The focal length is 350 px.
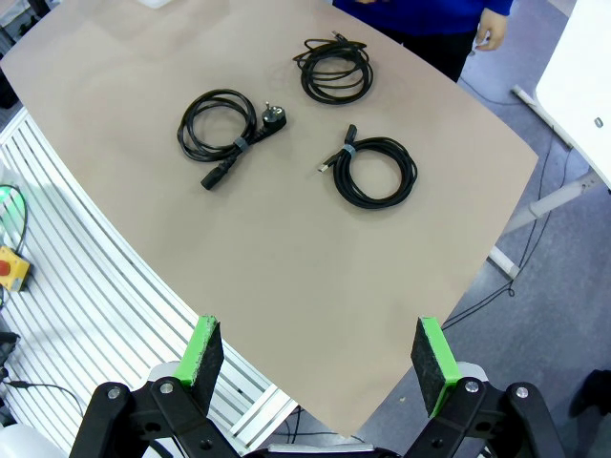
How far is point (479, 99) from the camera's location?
1.64 metres

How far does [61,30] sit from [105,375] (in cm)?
83.0

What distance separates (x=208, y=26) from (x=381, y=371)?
0.70 metres

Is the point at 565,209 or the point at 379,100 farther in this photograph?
the point at 565,209

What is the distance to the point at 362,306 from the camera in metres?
0.47

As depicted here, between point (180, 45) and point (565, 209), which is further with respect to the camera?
point (565, 209)

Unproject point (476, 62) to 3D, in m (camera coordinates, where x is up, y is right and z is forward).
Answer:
(1.052, 1.034, 1.708)

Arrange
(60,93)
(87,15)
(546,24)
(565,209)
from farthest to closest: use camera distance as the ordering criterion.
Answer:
(546,24) → (565,209) → (87,15) → (60,93)

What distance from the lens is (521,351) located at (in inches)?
53.29

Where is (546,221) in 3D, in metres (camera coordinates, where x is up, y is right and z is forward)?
(0.082, 1.272, 1.505)

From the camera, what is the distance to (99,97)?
0.54 metres

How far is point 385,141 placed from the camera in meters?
0.51

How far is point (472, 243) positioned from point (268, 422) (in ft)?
1.53

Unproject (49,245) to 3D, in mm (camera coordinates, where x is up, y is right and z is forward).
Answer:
(-18, -571, 622)

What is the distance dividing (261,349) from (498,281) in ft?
4.49

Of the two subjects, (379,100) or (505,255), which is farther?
(505,255)

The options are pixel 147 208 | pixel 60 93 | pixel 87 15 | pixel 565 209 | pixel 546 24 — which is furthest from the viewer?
pixel 546 24

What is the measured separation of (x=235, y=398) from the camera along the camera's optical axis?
22.55 inches

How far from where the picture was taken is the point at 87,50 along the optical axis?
0.57 meters

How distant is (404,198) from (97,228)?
1.959ft

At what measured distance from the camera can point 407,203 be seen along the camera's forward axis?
510mm

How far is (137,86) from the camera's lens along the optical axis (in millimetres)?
548

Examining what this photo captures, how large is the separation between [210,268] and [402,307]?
27.9cm
